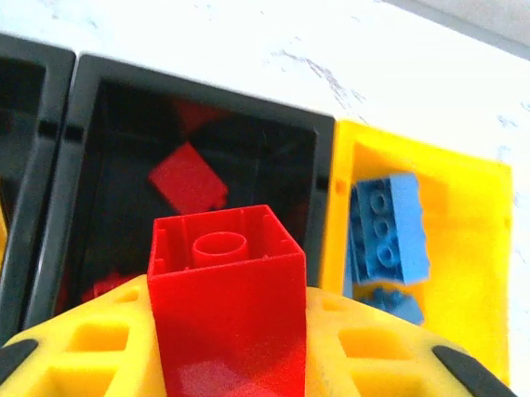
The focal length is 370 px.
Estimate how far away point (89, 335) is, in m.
0.068
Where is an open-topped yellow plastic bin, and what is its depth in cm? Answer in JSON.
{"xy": [465, 192], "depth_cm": 22.4}
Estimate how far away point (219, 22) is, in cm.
25.4
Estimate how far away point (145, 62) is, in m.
0.236
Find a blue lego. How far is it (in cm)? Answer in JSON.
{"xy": [386, 235], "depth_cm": 22.0}
